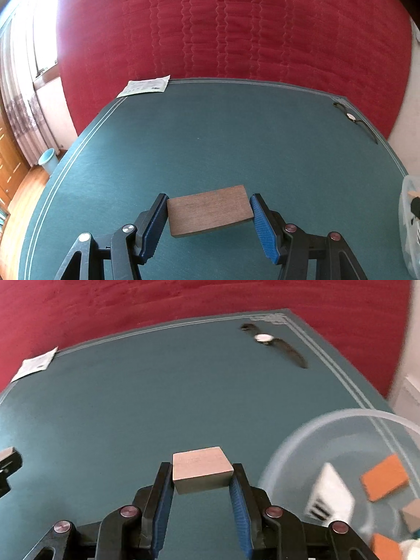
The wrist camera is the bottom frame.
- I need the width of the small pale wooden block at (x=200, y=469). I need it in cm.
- Roughly 3.0 centimetres.
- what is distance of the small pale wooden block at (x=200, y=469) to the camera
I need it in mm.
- Roughly 112 millimetres.
